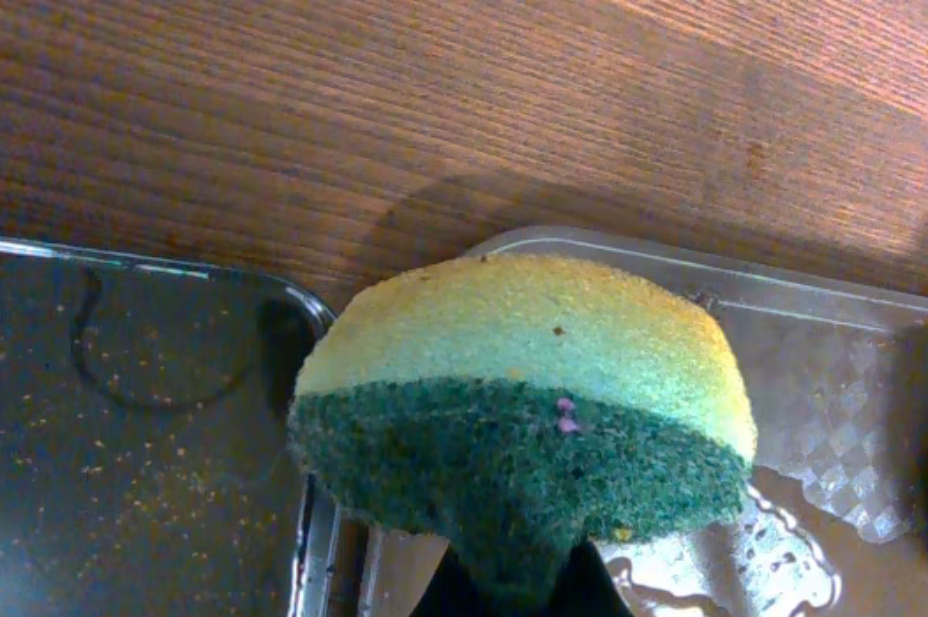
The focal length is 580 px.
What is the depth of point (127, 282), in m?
0.16
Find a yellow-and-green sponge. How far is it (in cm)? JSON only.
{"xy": [526, 406], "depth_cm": 7.1}
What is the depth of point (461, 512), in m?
0.07
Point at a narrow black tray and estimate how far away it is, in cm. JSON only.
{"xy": [122, 406], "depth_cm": 16.0}
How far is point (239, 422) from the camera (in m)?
0.17
